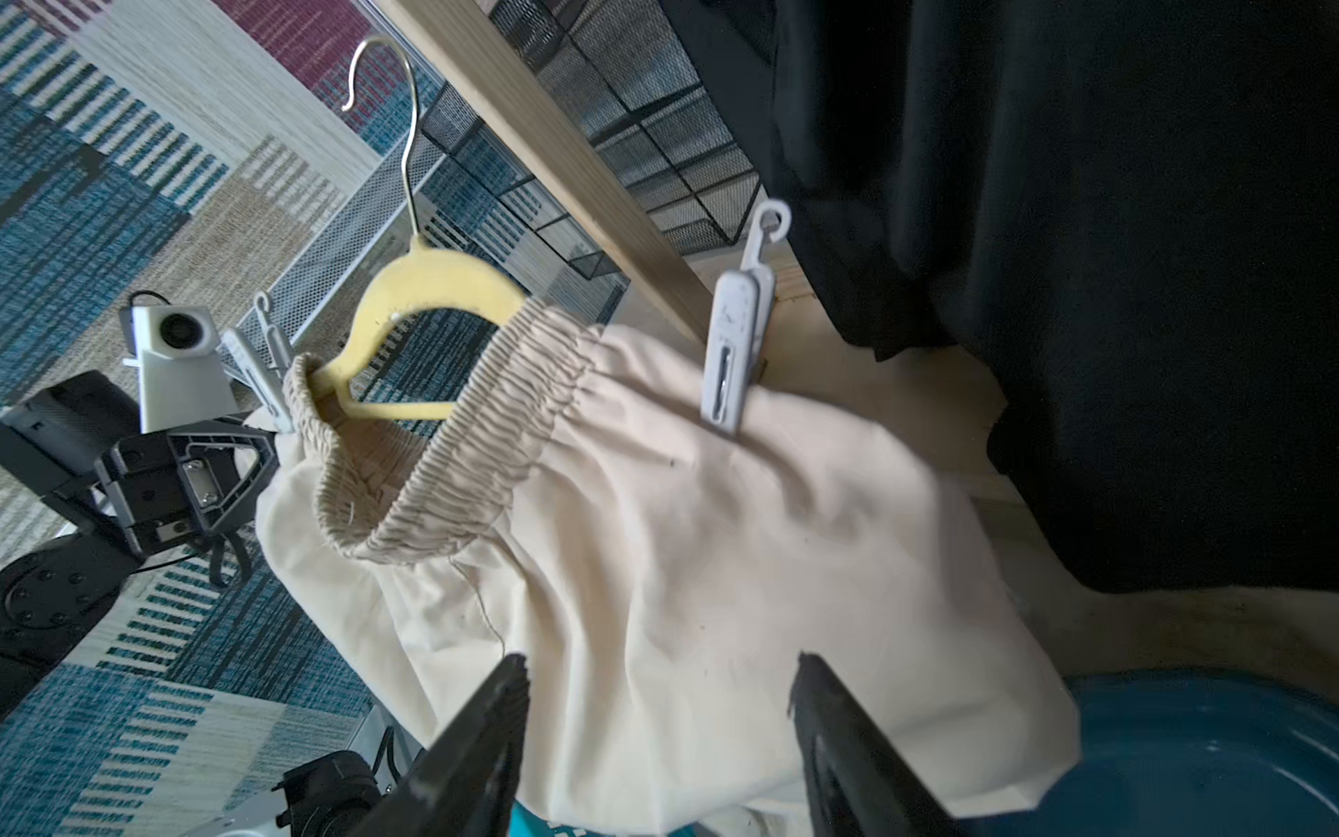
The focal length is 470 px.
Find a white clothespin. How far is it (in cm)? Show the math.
Location: (746, 289)
Endpoints: (713, 307), (767, 321)
Apparent size = sqrt((767 - 713)**2 + (321 - 307)**2) = 56 px
Physical size ~ 1.8 cm
Distance from the camera = focal length * physical size / apparent size = 470 * 1.8 / 56 = 15.1 cm
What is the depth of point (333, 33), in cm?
63.9
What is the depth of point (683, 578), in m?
0.159
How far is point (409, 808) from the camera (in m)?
0.059
